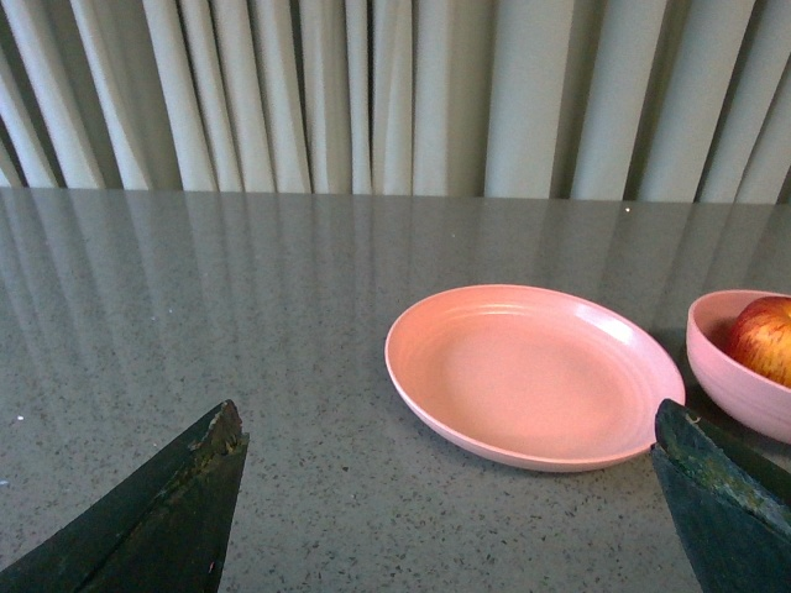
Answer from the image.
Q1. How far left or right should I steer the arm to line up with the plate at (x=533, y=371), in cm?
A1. right: 9.2

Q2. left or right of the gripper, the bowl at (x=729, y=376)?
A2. right

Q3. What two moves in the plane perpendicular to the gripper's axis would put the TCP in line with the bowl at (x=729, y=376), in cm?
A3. right: 18.7 and down: 11.0

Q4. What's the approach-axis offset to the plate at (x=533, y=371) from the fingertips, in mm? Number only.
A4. 208

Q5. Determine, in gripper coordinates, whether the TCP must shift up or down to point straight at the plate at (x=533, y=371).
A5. down

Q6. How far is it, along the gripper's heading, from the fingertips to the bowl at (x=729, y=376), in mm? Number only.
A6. 148

